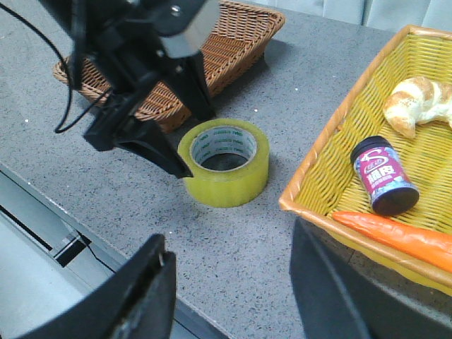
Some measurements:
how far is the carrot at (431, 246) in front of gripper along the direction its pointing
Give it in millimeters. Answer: 171 mm.
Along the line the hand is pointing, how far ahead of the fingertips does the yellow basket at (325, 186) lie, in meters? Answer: 0.250 m.
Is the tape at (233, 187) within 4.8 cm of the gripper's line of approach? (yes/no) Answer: No.
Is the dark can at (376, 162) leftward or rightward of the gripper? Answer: Right.
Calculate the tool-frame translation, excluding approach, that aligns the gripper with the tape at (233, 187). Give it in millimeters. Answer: Right: 6 mm / down: 93 mm.
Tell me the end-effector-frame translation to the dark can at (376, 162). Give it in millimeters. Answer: Right: 158 mm / down: 61 mm / forward: 254 mm.
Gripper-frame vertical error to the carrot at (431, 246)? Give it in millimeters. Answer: Down: 111 mm.
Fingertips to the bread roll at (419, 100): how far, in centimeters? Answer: 42.0 cm.
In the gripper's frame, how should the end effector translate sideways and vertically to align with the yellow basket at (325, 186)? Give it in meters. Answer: Right: 0.107 m / down: 0.089 m.
